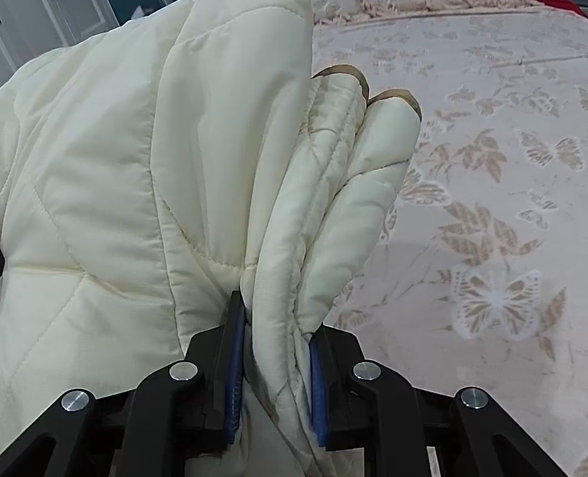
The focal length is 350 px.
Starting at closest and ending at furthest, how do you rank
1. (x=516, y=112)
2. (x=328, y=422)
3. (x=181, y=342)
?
(x=328, y=422), (x=181, y=342), (x=516, y=112)

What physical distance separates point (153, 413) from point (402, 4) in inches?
55.07

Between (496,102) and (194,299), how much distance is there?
68.6 centimetres

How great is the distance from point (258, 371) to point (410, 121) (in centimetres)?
10.1

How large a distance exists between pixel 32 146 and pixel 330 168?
0.138 meters

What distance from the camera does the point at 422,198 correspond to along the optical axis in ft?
1.498

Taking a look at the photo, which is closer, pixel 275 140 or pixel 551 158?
pixel 275 140

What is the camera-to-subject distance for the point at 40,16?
1111 millimetres

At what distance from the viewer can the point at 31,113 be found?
0.462 ft

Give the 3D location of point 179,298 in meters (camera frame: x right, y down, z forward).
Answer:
(-0.038, 0.020, 0.113)

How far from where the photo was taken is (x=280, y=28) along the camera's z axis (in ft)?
0.387

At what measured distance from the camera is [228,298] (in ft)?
0.389

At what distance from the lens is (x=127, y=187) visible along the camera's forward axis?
0.368ft

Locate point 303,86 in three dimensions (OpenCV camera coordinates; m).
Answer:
(0.004, -0.053, 0.117)

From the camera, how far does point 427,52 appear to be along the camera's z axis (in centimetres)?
79.2

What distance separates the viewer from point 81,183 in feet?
0.373

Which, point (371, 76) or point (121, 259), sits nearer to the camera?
point (121, 259)

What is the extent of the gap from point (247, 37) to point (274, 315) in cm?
9.9

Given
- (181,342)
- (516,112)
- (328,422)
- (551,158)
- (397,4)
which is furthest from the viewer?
(397,4)

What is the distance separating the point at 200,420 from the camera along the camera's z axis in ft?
0.232

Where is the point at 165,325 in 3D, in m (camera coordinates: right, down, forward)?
(-0.043, 0.030, 0.112)

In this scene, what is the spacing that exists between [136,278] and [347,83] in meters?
0.104

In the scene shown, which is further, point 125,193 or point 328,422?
point 125,193
